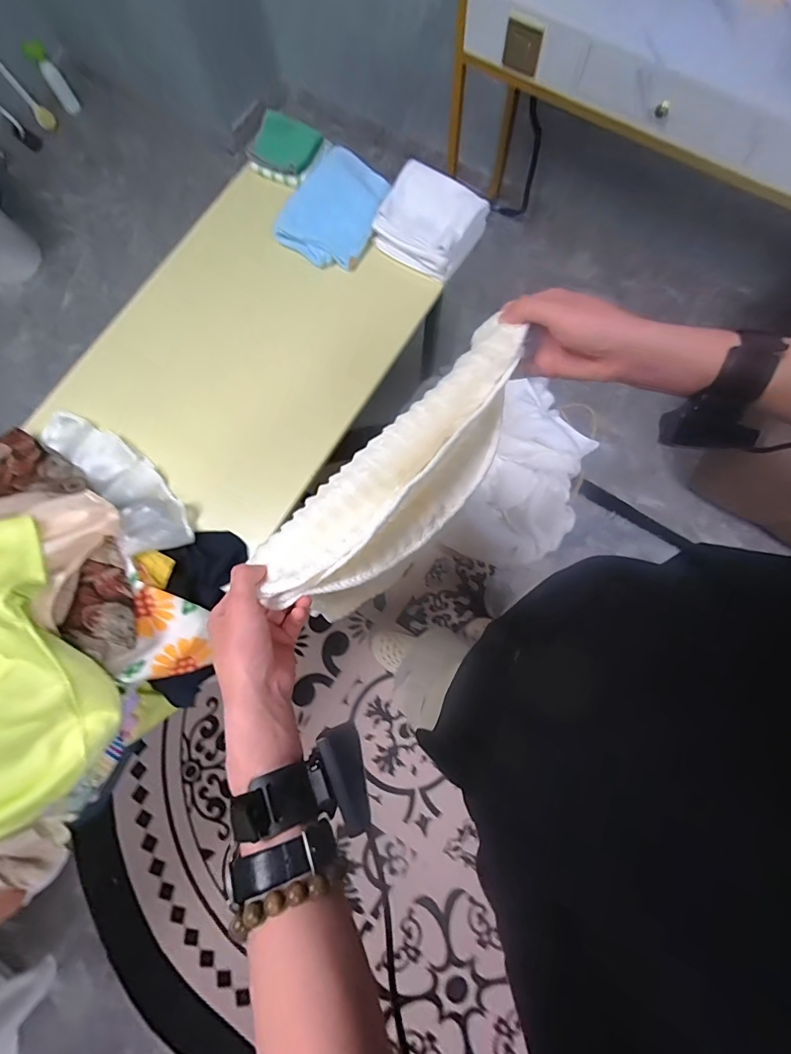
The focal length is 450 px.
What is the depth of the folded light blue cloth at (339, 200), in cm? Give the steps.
Edges: (365, 163), (305, 258)
Physical size ≈ 22.1 cm
Size in the image = √((365 − 305)² + (258 − 163)²) = 112 px
Depth = focal length × physical size ÷ size in the image = 450 × 22.1 ÷ 112 = 88.8 cm
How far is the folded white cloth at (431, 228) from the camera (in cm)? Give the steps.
Edges: (386, 196), (474, 247)
Physical size ≈ 19.7 cm
Size in the image = √((474 − 386)² + (247 − 196)²) = 102 px
Depth = focal length × physical size ÷ size in the image = 450 × 19.7 ÷ 102 = 86.9 cm
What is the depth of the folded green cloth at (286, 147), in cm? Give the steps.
Edges: (256, 132), (316, 159)
Physical size ≈ 13.2 cm
Size in the image = √((316 − 256)² + (159 − 132)²) = 66 px
Depth = focal length × physical size ÷ size in the image = 450 × 13.2 ÷ 66 = 90.0 cm
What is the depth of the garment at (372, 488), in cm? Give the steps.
Edges: (261, 597), (527, 333)
Physical size ≈ 35.4 cm
Size in the image = √((527 − 261)² + (597 − 333)²) = 375 px
Depth = focal length × physical size ÷ size in the image = 450 × 35.4 ÷ 375 = 42.5 cm
